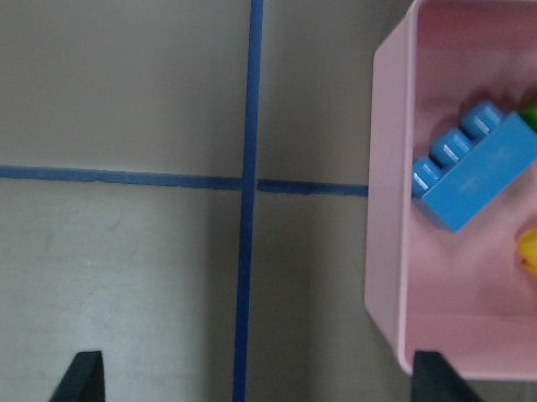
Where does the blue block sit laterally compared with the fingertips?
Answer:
The lateral offset of the blue block from the gripper fingertips is 17.3 cm to the right.
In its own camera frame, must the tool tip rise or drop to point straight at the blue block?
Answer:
To point straight at the blue block, the robot's hand shifts in its camera picture up.
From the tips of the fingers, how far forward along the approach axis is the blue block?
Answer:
The fingertips would draw even with the blue block after a forward move of 22.2 cm.
